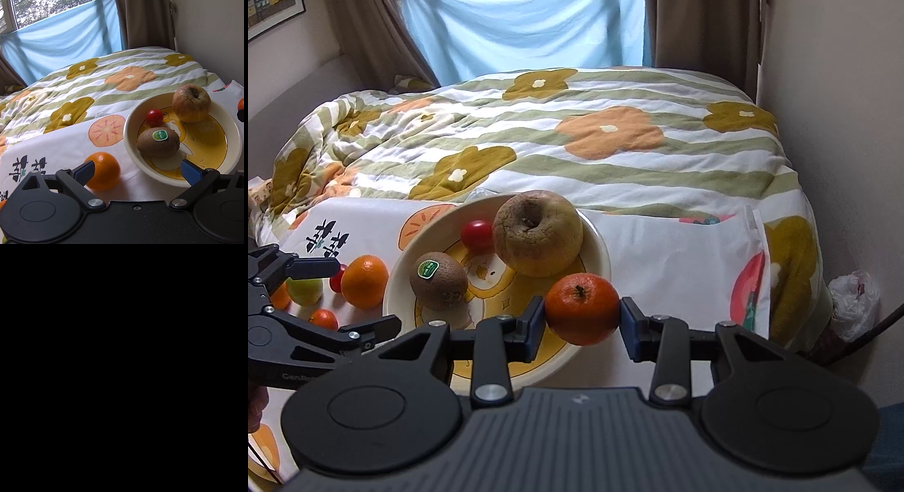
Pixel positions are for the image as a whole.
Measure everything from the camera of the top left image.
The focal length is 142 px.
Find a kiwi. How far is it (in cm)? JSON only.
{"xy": [158, 143], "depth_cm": 19.4}
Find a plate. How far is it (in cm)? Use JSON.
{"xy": [235, 138], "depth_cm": 19.7}
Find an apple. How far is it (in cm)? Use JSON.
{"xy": [191, 103], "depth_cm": 21.4}
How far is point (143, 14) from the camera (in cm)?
98.6
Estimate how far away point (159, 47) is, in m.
1.169
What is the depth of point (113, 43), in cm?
129.2
